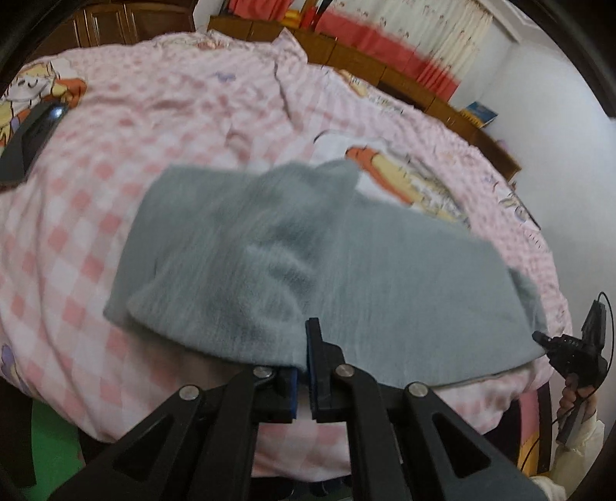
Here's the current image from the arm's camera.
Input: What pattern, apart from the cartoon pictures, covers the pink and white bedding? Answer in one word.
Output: Checkered
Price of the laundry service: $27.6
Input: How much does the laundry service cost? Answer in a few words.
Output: $27.6
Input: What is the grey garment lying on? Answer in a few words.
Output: A bed with patterned bedding
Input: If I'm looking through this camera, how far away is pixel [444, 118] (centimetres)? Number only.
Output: 174.0
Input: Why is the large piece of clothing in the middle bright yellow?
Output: The large piece of clothing in the middle is grey, not bright yellow.
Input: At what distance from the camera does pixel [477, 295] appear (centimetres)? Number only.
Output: 20.8
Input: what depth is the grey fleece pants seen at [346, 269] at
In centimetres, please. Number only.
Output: 17.0
